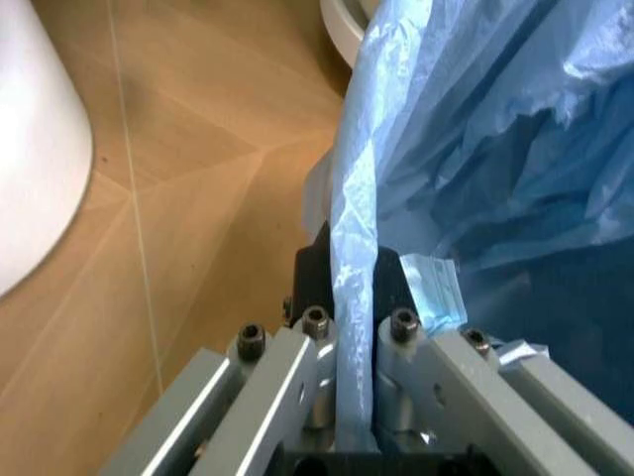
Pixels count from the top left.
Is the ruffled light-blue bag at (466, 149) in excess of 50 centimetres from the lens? No
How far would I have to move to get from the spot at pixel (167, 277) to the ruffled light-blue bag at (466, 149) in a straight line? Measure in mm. 376 millimetres
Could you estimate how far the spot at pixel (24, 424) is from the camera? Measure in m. 0.349 metres
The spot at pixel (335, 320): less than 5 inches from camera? Yes
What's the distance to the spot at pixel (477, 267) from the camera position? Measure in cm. 23.8 centimetres
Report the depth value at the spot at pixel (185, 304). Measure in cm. 41.6 centimetres
